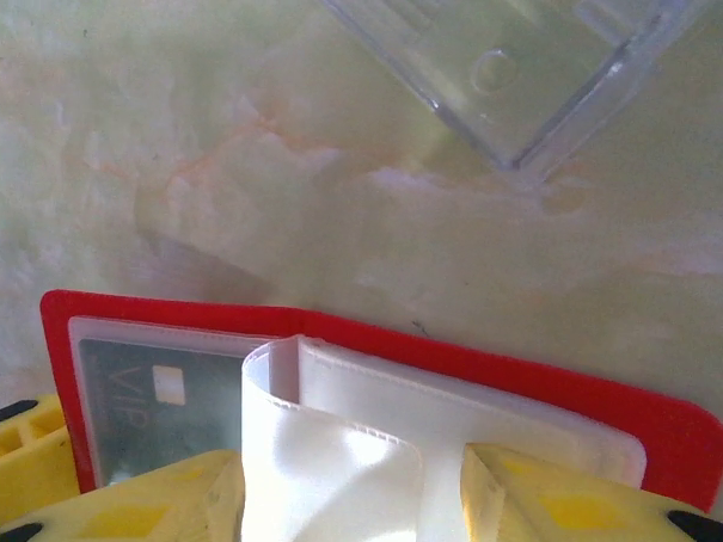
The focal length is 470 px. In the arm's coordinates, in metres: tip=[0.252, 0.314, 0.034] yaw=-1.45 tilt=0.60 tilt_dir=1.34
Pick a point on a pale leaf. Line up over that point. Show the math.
Pale leaf: pixel (347, 400)
Where the gripper would land: (359, 462)
Error right in the picture ≈ -0.009 m
Error up in the picture ≈ 0.008 m
Picture right, in the arm's axes = (cos(yaw), sin(yaw)) = (cos(-1.45), sin(-1.45)) = (0.121, -0.993)
Picture up, in the arm's axes = (-sin(yaw), cos(yaw)) = (0.993, 0.121)
Move = error right * picture right + error up * picture up = -0.009 * (0.121, -0.993) + 0.008 * (0.993, 0.121) = (0.007, 0.010) m
Target = tip + move = (0.252, 0.314) + (0.007, 0.010) = (0.259, 0.324) m
Length of the move = sqrt(0.007^2 + 0.010^2) = 0.012 m
Lined up to begin with (within 0.02 m)? 0.012 < 0.02, so yes
